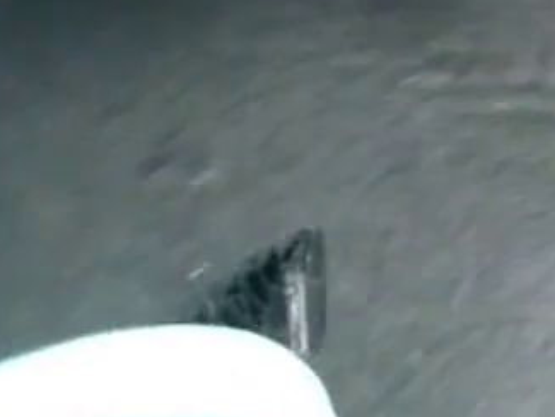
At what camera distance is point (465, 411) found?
19.9 centimetres

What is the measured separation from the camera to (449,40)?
0.17 m

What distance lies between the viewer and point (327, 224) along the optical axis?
0.19 m

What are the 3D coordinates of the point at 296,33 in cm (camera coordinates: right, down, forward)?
(0.4, -4.0, 17.6)

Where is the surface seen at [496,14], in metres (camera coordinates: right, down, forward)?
(0.050, -0.045, 0.170)

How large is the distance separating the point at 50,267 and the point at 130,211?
0.079 feet

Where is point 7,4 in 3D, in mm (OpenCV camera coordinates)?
(-61, -47, 182)

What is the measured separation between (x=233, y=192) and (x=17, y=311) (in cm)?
6.0

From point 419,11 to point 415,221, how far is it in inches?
2.00

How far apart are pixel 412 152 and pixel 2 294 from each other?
105 mm

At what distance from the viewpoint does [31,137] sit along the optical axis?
0.19 m

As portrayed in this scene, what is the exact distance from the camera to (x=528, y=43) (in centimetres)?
17.1

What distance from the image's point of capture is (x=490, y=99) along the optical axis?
0.578 ft

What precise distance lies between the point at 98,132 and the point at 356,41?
64mm

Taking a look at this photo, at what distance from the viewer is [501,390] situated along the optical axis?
197 mm

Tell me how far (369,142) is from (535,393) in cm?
7.9

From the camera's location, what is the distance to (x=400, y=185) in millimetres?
184

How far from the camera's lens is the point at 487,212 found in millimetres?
184
